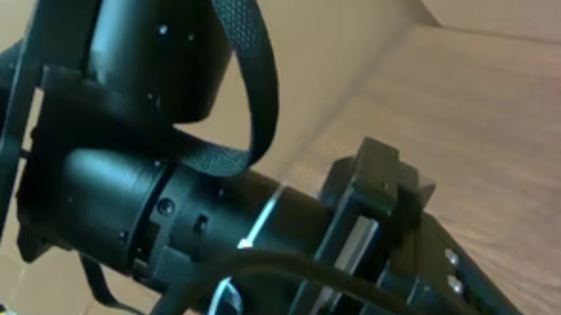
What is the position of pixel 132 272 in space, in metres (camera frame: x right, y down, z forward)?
(-0.054, 0.042, 0.218)

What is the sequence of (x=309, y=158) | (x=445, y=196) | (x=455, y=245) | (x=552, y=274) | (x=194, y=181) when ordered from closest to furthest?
(x=194, y=181)
(x=455, y=245)
(x=552, y=274)
(x=445, y=196)
(x=309, y=158)

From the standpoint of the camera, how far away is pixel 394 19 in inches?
40.74

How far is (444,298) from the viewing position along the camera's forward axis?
19.5 cm

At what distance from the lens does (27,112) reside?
189 millimetres

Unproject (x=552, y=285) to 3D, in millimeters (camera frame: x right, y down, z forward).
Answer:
(243, 118, 628)

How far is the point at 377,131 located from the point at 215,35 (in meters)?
0.752

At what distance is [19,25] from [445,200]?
60.1cm

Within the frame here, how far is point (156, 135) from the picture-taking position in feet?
0.693

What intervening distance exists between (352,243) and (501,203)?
0.566 m

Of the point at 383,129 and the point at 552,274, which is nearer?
the point at 552,274

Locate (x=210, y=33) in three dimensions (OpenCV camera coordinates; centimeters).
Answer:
(-2.3, -4.0, 19.8)

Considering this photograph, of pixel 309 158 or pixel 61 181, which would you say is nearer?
pixel 61 181

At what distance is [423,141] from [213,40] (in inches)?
27.29

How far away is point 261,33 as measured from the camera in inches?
7.71

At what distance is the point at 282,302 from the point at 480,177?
0.601 meters

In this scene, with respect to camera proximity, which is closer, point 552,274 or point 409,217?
point 409,217

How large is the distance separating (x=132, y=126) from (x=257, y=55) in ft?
0.159

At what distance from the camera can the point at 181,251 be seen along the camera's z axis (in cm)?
21.0

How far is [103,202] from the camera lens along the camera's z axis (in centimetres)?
21.0

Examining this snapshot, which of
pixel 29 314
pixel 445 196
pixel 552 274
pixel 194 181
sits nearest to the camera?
pixel 194 181

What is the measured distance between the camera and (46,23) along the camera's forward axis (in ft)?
0.612

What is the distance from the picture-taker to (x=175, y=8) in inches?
7.41
